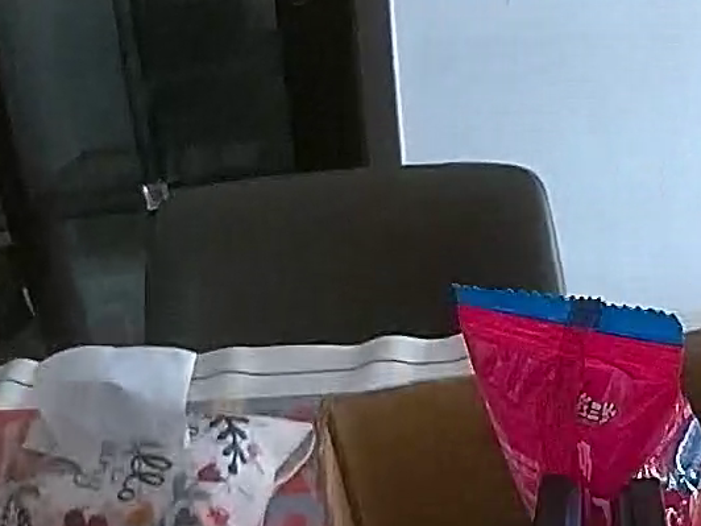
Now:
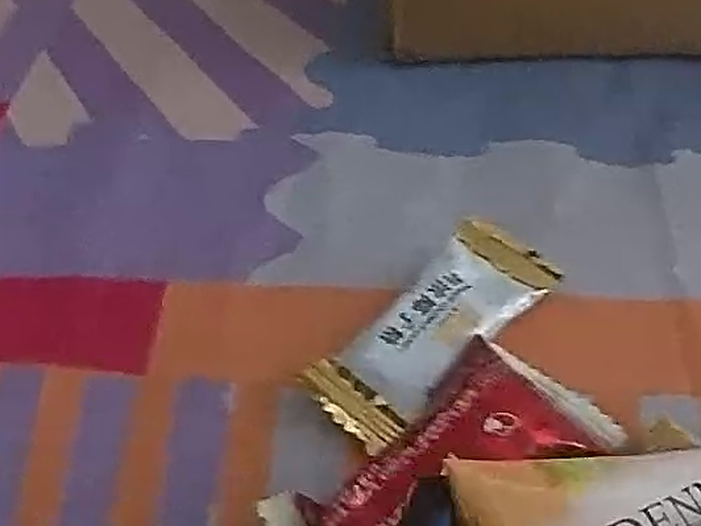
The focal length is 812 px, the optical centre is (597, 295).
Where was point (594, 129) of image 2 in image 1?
out of view
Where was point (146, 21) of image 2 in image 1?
out of view
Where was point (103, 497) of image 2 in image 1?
out of view
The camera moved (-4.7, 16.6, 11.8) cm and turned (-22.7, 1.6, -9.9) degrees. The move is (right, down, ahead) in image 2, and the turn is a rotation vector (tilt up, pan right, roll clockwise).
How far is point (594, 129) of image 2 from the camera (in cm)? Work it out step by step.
Match in image 1: out of view, so can't triangulate
Depth by eye ≈ 21.6 cm
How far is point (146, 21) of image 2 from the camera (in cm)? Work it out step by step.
Match in image 1: out of view, so can't triangulate
Depth by eye ≈ 22.2 cm
